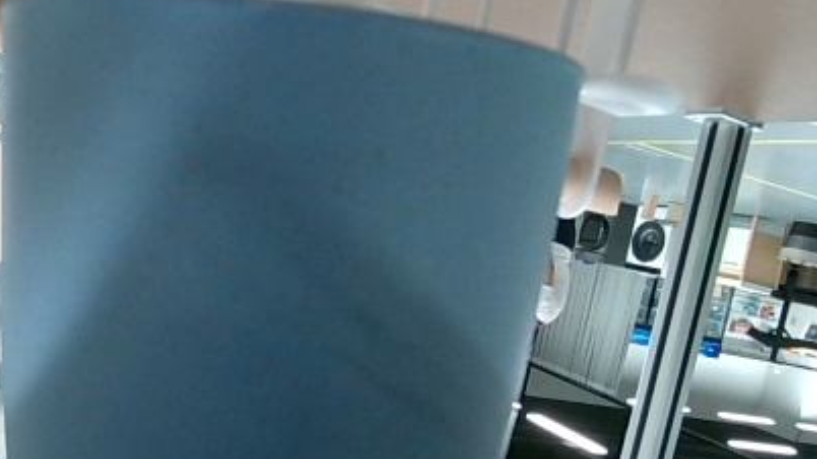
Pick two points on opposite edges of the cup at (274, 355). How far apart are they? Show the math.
True span: about 7.0 cm
Endpoints: (3, 350), (523, 360)
Apparent span = sqrt((523 - 3)^2 + (360 - 350)^2) = 520 px
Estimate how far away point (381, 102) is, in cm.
8.4
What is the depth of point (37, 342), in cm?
9.9
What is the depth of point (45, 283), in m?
0.10
